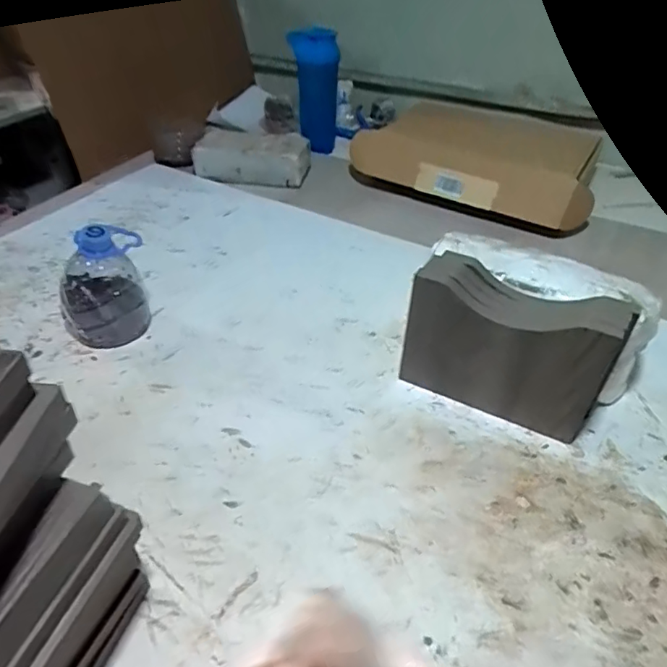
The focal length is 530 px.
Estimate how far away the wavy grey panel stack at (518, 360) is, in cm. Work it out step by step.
Endpoints: (411, 290), (614, 367)
Actual span: about 22.5 cm
Span in the image = sqrt((614 - 411)^2 + (367 - 290)^2) = 217 px
Depth = focal length * actual span / span in the image = 530 * 22.5 / 217 = 55.0 cm
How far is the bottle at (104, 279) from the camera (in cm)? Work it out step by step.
Endpoints: (104, 224), (105, 349)
Actual span: about 14.5 cm
Span in the image = sqrt((105 - 104)^2 + (349 - 224)^2) = 125 px
Depth = focal length * actual span / span in the image = 530 * 14.5 / 125 = 61.5 cm
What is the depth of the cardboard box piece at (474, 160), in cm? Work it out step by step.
Endpoints: (349, 146), (594, 196)
Actual span: about 41.7 cm
Span in the image = sqrt((594 - 349)^2 + (196 - 146)^2) = 250 px
Depth = focal length * actual span / span in the image = 530 * 41.7 / 250 = 88.4 cm
